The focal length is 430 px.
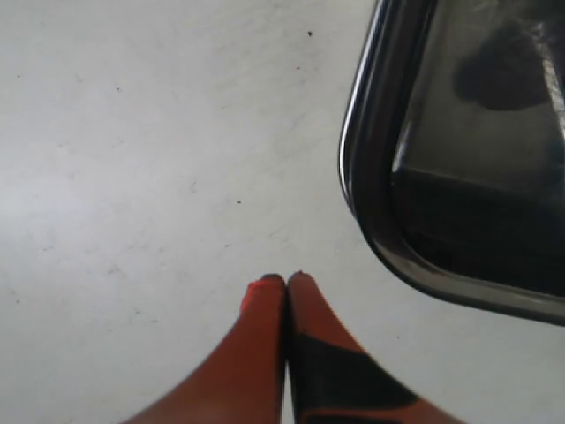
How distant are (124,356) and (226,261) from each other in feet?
0.264

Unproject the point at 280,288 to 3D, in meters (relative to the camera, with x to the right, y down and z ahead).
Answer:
(0.000, 0.023, 0.105)

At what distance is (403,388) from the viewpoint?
68 millimetres

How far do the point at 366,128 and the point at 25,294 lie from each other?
19.7 centimetres

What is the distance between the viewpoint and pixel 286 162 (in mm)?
197

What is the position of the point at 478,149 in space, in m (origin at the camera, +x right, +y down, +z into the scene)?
(0.086, -0.019, 0.192)

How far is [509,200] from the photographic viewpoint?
0.651 feet

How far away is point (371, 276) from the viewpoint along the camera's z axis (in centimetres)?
21.6

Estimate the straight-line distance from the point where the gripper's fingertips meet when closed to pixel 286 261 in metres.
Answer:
0.095

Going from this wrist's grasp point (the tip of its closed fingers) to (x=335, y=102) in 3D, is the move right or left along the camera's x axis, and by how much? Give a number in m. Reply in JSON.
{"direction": "right", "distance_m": 0.022}

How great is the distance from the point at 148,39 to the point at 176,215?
0.079 meters

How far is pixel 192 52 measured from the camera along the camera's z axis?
0.182m

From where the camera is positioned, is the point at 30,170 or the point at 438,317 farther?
the point at 438,317

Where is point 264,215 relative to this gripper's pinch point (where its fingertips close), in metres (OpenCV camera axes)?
(-0.010, -0.021, 0.087)

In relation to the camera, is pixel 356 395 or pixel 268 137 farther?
pixel 268 137

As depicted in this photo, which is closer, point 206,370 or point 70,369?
point 206,370

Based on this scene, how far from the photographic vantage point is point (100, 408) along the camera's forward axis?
9.72 inches

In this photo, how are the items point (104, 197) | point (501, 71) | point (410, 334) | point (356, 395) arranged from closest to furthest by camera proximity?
point (356, 395) → point (501, 71) → point (104, 197) → point (410, 334)

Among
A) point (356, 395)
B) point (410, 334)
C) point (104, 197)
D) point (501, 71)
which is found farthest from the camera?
point (410, 334)

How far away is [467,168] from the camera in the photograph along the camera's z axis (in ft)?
0.639

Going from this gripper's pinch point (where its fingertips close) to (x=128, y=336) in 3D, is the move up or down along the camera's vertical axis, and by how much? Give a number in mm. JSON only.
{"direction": "down", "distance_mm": 44}

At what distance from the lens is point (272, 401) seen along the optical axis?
0.208 ft

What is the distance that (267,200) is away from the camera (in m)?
0.204

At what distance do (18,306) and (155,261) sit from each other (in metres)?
0.078

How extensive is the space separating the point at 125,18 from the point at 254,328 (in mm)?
145

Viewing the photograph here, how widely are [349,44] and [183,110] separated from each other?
7.6cm

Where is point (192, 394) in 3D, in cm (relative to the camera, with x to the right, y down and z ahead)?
(-1.3, 3.0, 6.6)
